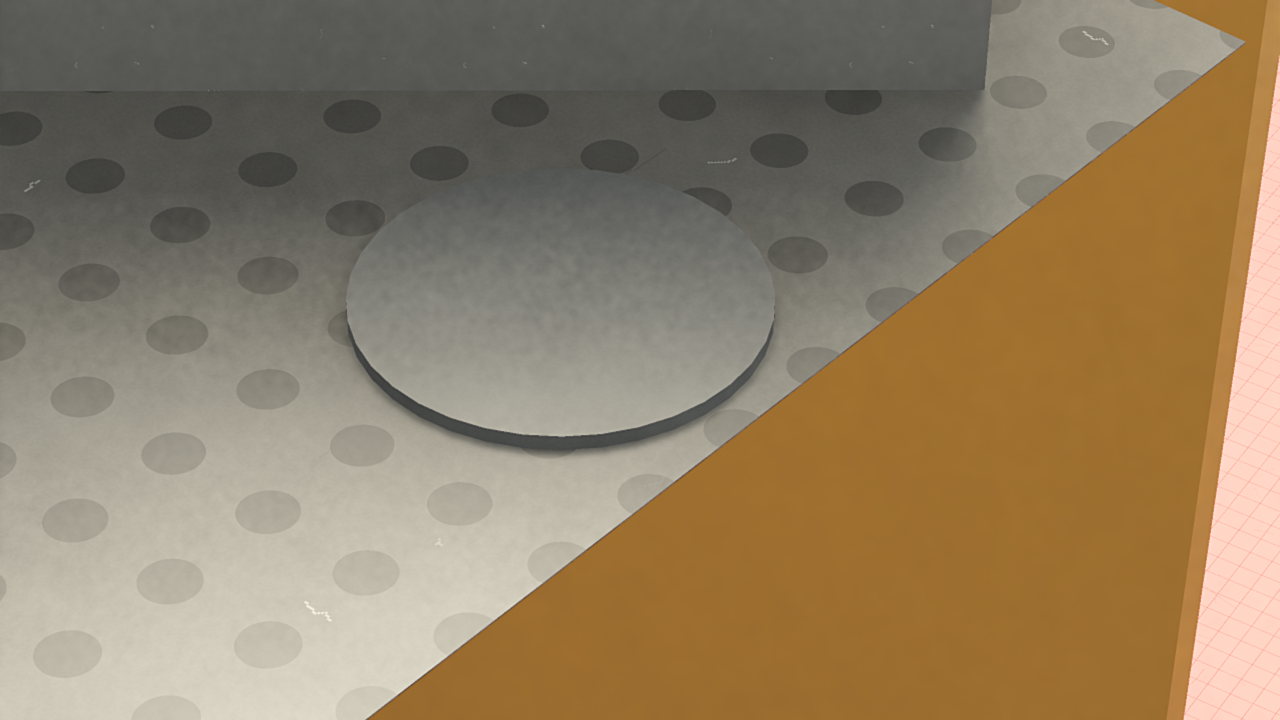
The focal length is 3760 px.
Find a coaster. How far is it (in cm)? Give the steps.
Position in the image: (560, 308)
Edge pixels: (346, 309), (774, 309)
Apparent span = 774 - 346 = 428 px
Real span ≈ 10.0 cm
Distance from the camera = focal length × real span / apparent span = 3760 × 10.0 / 428 = 87.9 cm
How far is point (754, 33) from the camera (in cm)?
94.2
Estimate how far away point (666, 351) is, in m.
0.866
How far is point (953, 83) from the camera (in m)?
0.953
